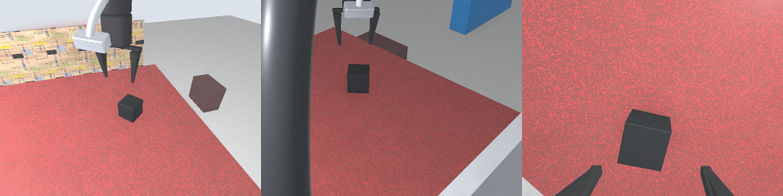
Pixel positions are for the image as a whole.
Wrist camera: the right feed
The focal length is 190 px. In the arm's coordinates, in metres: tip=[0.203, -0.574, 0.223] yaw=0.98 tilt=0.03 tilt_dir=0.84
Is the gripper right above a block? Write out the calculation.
Block: pixel (645, 140)
Going straight down, the gripper lands at: (657, 107)
Gap right in the image ≈ -0.013 m
Gap up in the image ≈ -0.024 m
Image right, in the arm's axes = (cos(yaw), sin(yaw)) = (cos(0.98), sin(0.98)) = (0.557, 0.830)
Image up, in the arm's axes = (-sin(yaw), cos(yaw)) = (-0.830, 0.557)
Move = gap right · image right + gap up · image up = -0.013 · (0.557, 0.830) + (-0.024) · (-0.830, 0.557) = (0.013, -0.024) m
New position = tip + move = (0.203, -0.574) + (0.013, -0.024) = (0.216, -0.598) m
Distance to move = √(0.013² + (-0.024)²) = 0.027 m
Lined up (within 0.02 m)? 0.027 ≥ 0.02, so no
